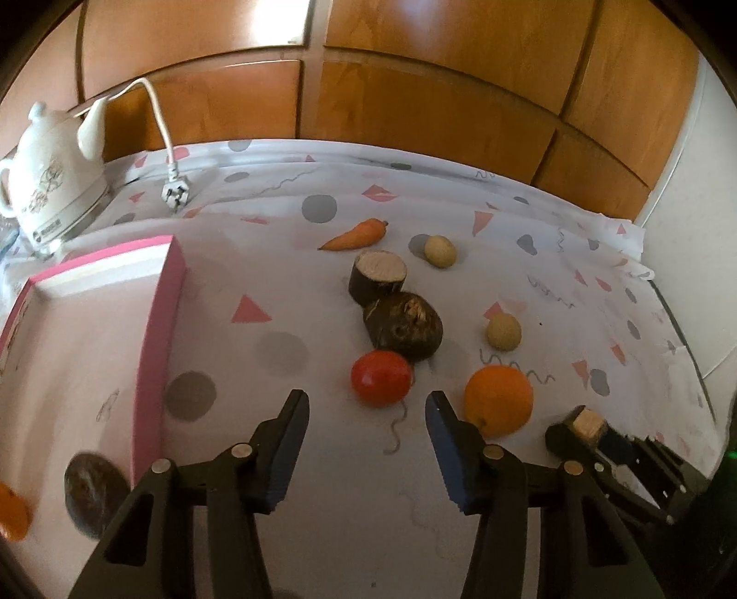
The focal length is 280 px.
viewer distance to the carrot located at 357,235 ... 21.5 cm
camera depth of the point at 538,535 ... 10.1 cm
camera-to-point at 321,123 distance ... 29.8 cm
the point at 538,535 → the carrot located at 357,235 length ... 24.2 cm
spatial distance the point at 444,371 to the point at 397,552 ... 10.6 cm
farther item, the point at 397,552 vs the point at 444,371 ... the point at 444,371
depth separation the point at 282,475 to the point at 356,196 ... 15.6 cm
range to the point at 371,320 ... 16.2 cm
